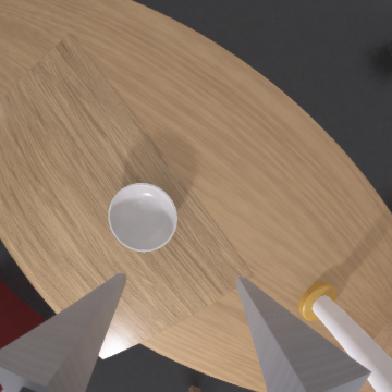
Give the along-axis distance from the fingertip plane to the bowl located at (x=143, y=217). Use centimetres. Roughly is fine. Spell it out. twenty-two centimetres
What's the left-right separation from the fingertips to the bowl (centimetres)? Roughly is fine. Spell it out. seven centimetres left
